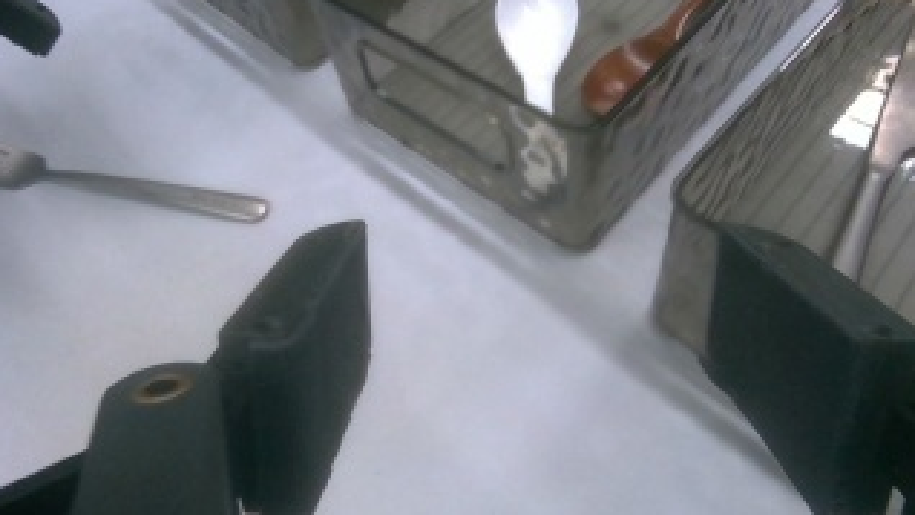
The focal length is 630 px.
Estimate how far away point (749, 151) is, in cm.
22.6
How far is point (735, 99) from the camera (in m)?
0.299
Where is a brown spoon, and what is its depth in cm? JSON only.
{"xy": [628, 58], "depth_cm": 29.3}
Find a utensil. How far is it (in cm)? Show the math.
Pixel: (536, 1)
Edge pixels: (495, 27), (567, 47)
Span in the image = sqrt((567 - 495)^2 + (47 - 27)^2) = 75 px
Actual span ≈ 3.9 cm
Distance = focal length * actual span / span in the image = 630 * 3.9 / 75 = 32.8 cm
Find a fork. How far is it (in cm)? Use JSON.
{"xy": [7, 168], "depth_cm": 31.8}
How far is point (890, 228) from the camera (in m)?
0.251
